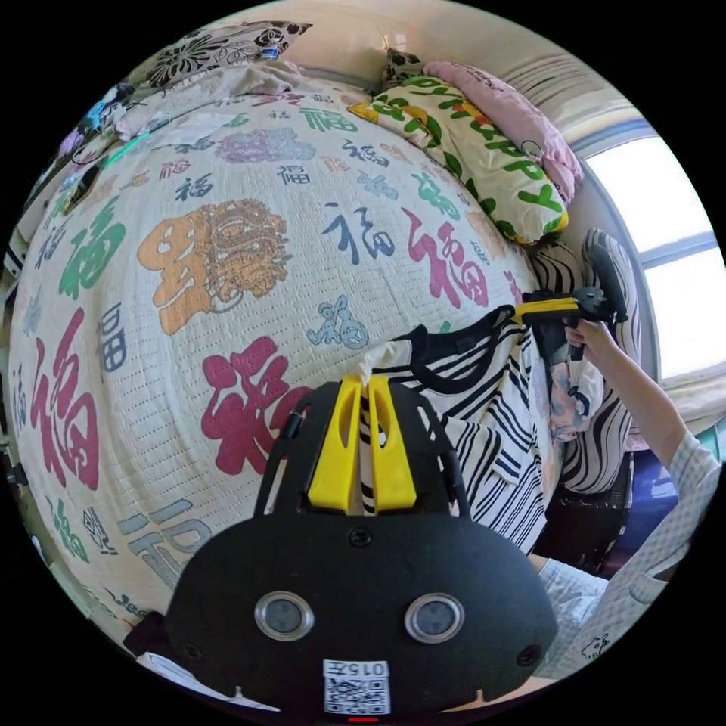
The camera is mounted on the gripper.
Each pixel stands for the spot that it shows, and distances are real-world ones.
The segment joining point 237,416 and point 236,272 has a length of 15.7 cm.
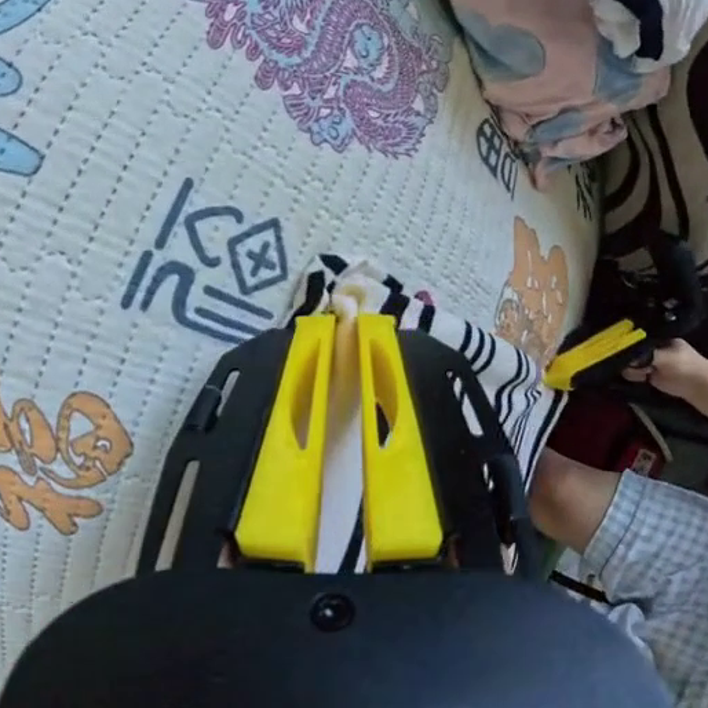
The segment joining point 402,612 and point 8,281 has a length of 15.0 cm.
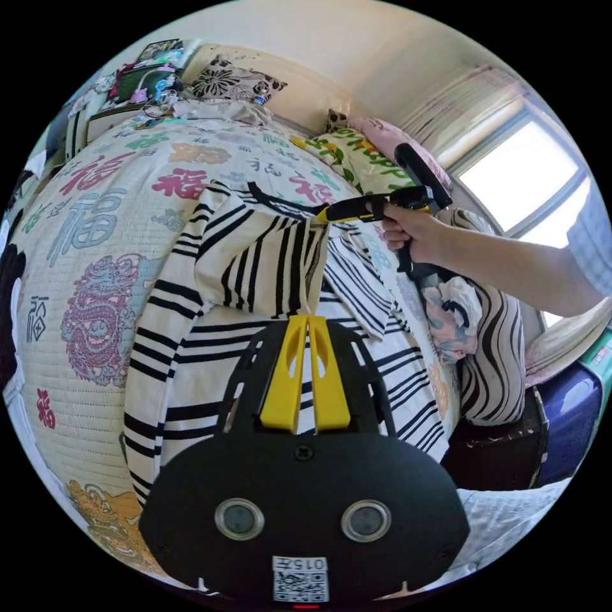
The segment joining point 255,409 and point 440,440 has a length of 53.7 cm.
